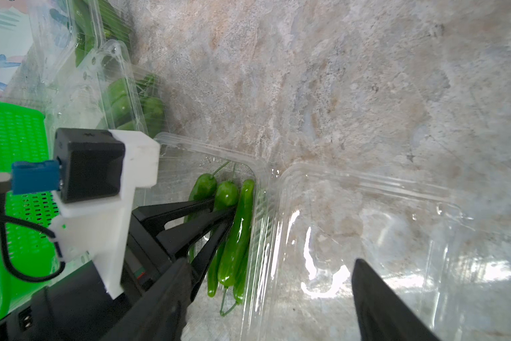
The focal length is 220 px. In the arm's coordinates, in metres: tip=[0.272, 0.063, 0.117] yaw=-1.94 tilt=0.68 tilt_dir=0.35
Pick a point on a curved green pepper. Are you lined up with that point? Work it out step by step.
Curved green pepper: pixel (236, 244)
Going straight down, the gripper lands at: (335, 211)
Offset right in the picture ≈ -0.088 m
Offset up in the picture ≈ -0.036 m
Picture right, in the arm's axes = (cos(yaw), sin(yaw)) = (cos(-1.94), sin(-1.94)) = (-0.361, -0.933)
Picture up, in the arm's axes = (-sin(yaw), cos(yaw)) = (0.933, -0.361)
Move = offset right × picture right + offset up × picture up = -0.088 × (-0.361, -0.933) + (-0.036) × (0.933, -0.361) = (-0.002, 0.095) m
Goal = tip + move = (0.272, 0.063) + (-0.002, 0.095) = (0.270, 0.158) m
Distance to move = √((-0.002)² + 0.095²) = 0.095 m
Lined up (within 0.02 m)? 0.095 ≥ 0.02, so no
